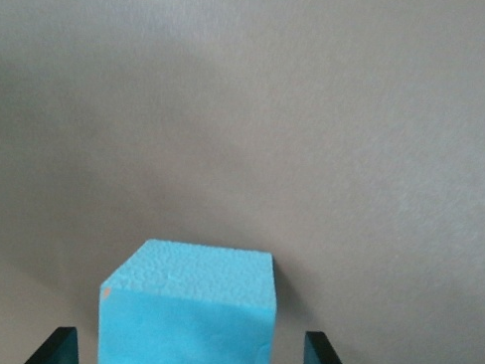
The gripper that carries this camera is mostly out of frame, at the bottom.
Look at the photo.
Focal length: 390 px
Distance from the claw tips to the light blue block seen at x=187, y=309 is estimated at 53 millimetres.
